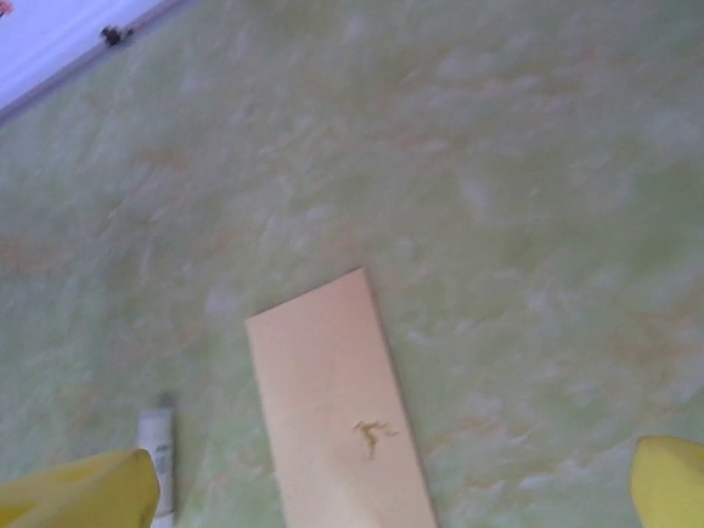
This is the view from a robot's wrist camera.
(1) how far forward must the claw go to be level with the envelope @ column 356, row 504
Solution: About 14.9 cm.
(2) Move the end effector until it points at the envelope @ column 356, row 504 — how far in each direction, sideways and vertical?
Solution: 1.9 cm left and 18.9 cm down.
